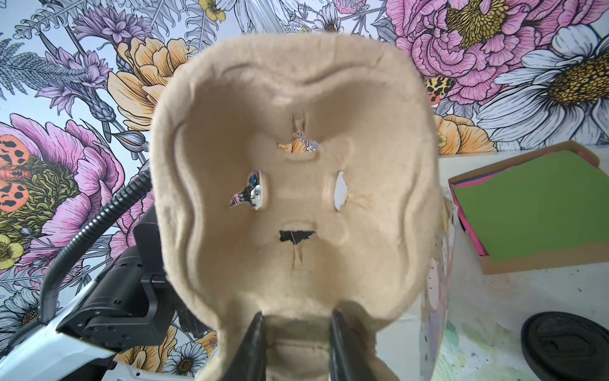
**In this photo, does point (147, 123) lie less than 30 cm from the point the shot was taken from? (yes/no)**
no

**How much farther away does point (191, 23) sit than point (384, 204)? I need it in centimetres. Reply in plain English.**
That's about 47.7 cm.

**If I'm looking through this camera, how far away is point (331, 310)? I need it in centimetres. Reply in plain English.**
Estimated at 9.1 cm.

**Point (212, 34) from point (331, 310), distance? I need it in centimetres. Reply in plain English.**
My estimate is 74.6 cm.

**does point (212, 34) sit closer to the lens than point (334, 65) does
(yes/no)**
no

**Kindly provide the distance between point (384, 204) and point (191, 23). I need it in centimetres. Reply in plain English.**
Approximately 72.8 cm.

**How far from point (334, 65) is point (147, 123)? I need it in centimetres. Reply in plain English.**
The distance is about 61.5 cm.

